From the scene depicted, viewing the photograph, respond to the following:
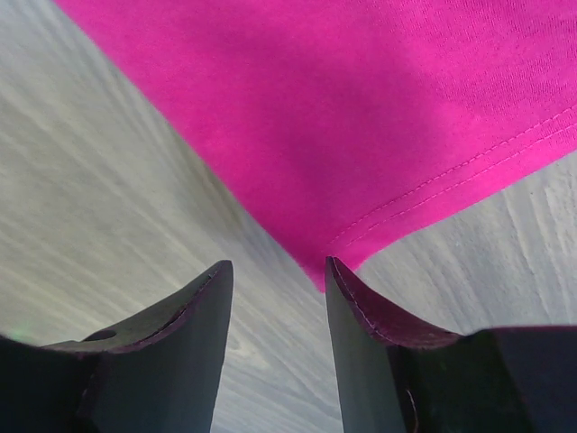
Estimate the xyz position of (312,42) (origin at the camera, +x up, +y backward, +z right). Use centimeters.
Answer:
(5.6, -11.3, 0.7)

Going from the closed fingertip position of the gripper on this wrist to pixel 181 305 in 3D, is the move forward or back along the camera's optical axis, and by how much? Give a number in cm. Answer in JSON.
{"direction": "back", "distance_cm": 5.5}

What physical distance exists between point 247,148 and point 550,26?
10.7 centimetres

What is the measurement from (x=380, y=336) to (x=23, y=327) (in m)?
0.21

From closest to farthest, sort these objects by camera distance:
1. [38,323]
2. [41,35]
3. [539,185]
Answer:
[41,35] < [539,185] < [38,323]

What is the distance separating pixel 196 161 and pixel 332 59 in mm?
63

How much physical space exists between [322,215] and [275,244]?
27 millimetres

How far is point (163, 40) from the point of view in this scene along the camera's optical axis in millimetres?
110

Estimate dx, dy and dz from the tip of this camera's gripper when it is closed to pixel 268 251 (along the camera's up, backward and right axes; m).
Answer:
(0.004, -0.020, -0.005)

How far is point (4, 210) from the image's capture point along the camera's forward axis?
0.15 meters

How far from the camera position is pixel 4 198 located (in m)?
0.15

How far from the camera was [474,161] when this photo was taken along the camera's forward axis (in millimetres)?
141

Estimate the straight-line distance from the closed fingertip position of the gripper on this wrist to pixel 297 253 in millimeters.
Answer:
23

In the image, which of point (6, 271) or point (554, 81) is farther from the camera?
point (6, 271)

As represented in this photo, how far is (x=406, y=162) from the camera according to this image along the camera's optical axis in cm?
14.2

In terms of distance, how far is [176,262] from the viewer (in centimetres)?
17.1

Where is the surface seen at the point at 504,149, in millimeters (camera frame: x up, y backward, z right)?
(27, -138, 84)

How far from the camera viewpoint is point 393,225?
16.0 cm

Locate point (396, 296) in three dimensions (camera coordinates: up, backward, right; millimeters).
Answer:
(-42, -192, 57)

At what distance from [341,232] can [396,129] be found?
5.2 cm

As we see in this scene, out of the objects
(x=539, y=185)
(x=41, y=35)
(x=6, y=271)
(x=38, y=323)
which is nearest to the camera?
(x=41, y=35)

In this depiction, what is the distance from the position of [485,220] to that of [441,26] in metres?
0.09

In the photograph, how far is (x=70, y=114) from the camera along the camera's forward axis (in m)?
0.12

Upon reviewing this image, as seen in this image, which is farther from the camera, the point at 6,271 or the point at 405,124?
the point at 6,271

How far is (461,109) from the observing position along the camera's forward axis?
12.8 centimetres

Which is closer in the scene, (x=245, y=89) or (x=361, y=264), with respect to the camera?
(x=245, y=89)

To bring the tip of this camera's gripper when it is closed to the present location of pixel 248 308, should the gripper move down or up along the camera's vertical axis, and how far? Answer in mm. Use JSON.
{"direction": "down", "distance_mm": 29}
